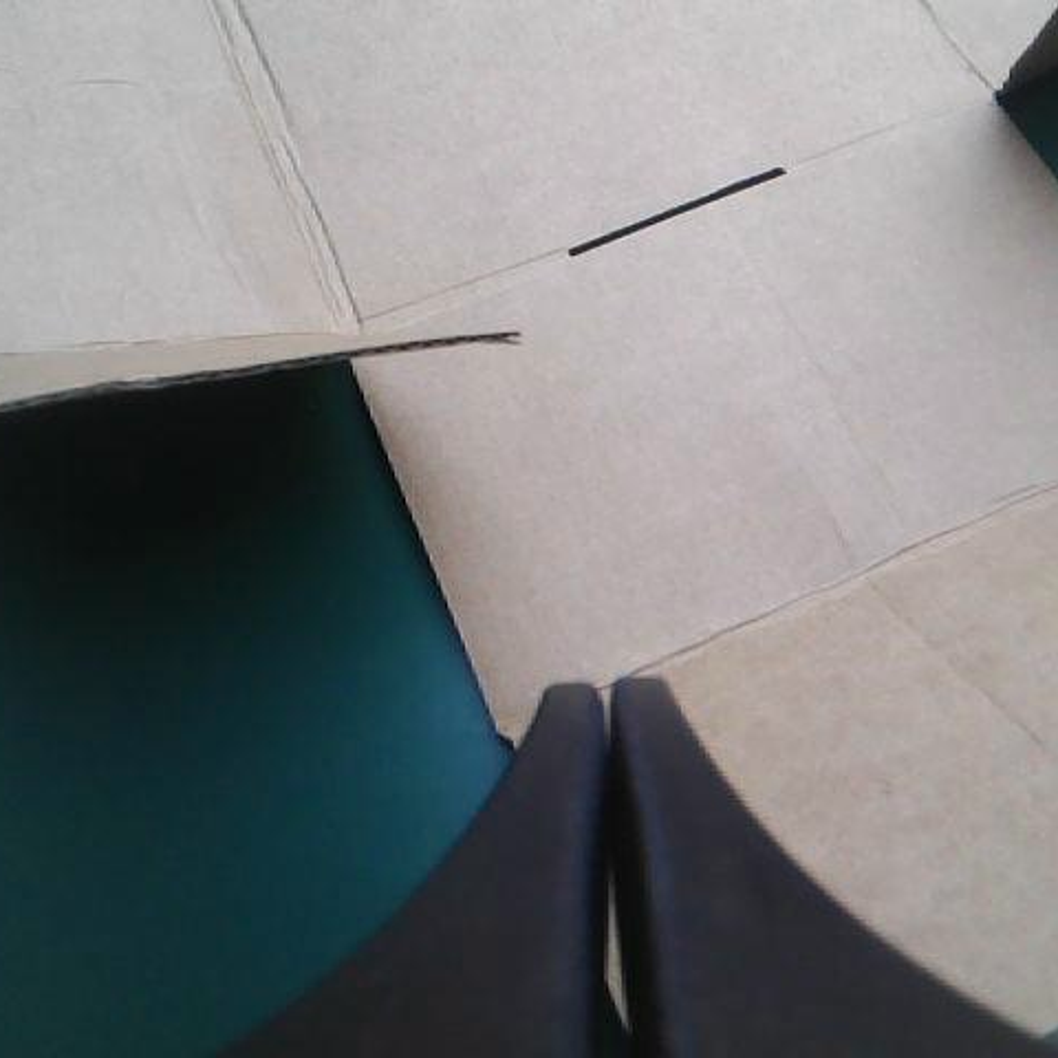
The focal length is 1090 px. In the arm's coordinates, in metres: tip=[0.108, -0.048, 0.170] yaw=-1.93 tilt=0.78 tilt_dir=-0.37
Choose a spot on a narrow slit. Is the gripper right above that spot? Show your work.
Narrow slit: pixel (675, 210)
Going straight down, the gripper lands at: (605, 847)
Gap right in the picture ≈ 0.022 m
Gap up in the picture ≈ 0.149 m
Picture right, in the arm's axes = (cos(yaw), sin(yaw)) = (cos(-1.93), sin(-1.93)) = (-0.352, -0.936)
Picture up, in the arm's axes = (-sin(yaw), cos(yaw)) = (0.936, -0.352)
Move = gap right × picture right + gap up × picture up = 0.022 × (-0.352, -0.936) + 0.149 × (0.936, -0.352) = (0.132, -0.073) m
Target = tip + move = (0.108, -0.048) + (0.132, -0.073) = (0.240, -0.121) m
Length of the move = √(0.132² + (-0.073)²) = 0.151 m
Lined up (within 0.02 m)? 0.151 ≥ 0.02, so no
